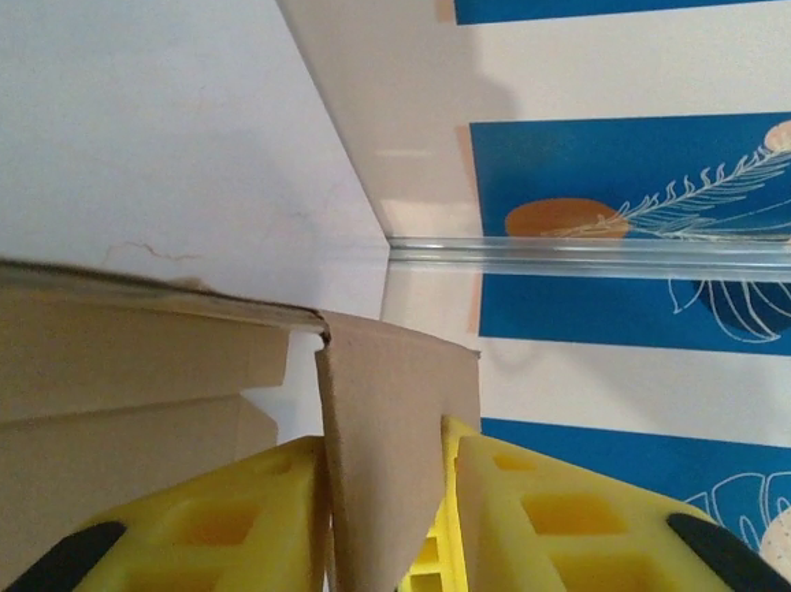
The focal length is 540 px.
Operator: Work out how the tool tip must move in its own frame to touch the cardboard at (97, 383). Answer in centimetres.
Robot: left: 12.5, then down: 7.4, then forward: 11.4
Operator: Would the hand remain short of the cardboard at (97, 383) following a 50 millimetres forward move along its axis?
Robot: Yes.
